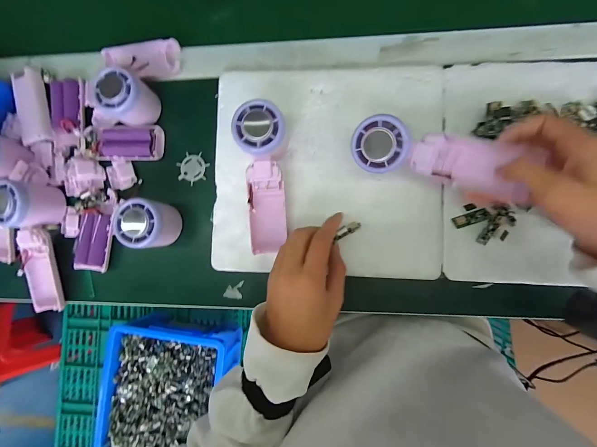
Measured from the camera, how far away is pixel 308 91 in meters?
0.341

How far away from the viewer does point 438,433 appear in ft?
0.782

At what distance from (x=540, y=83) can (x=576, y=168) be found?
0.533 ft

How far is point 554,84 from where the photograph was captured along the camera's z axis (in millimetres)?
309

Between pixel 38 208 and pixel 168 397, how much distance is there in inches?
17.97

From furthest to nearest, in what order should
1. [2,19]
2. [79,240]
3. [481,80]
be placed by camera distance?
[2,19]
[79,240]
[481,80]

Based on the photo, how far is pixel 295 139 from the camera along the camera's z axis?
1.122 feet

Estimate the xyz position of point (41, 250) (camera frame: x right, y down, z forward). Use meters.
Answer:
(-0.322, 0.034, 0.349)

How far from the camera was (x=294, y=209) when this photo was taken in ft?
1.088

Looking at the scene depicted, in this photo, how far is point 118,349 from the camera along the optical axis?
0.602m

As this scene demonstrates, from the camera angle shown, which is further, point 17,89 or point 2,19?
point 2,19

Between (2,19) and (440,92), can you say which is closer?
(440,92)

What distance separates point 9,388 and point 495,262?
5.638ft

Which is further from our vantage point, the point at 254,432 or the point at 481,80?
the point at 481,80

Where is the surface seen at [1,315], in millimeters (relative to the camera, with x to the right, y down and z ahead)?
(-762, 236, 716)

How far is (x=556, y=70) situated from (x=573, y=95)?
0.035 meters

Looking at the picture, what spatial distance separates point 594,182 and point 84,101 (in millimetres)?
540

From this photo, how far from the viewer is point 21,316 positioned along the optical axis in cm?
103.4

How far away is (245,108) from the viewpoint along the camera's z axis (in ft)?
0.954

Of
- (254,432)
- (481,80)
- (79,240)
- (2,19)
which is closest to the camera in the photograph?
(254,432)

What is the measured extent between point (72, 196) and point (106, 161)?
0.069 meters

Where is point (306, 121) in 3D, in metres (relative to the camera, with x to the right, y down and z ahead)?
(0.010, -0.125, 0.341)

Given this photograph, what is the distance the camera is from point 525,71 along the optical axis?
31.8 cm
